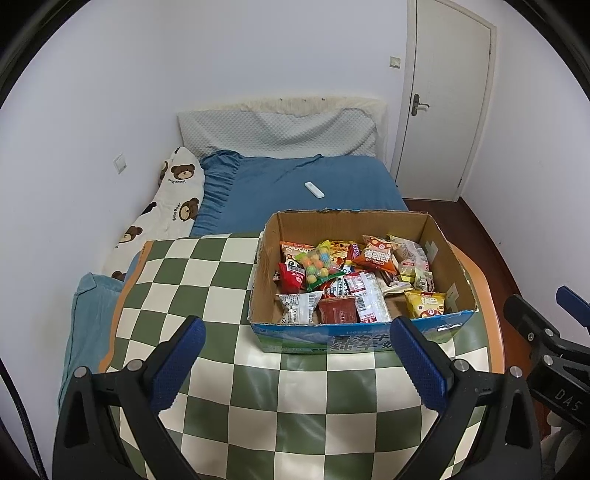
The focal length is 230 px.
Find which of the point at (171, 153) and the point at (135, 309) lies farther from the camera.
Answer:
The point at (171, 153) lies farther out.
Estimate the camera's range to the point at (329, 189).
Answer:
123 cm, roughly.
Which one is deeper in the image, the point at (302, 419) or the point at (461, 161)?
Answer:
The point at (461, 161) is further.
camera to the point at (291, 321) distance pls
Answer:
Close to 34 cm.
Does the point at (448, 223) lie beyond 72 cm of the camera? (Y/N)
Answer:
Y.
Measure the point at (135, 309) to the point at (461, 161), straight line.
Answer:
234 cm
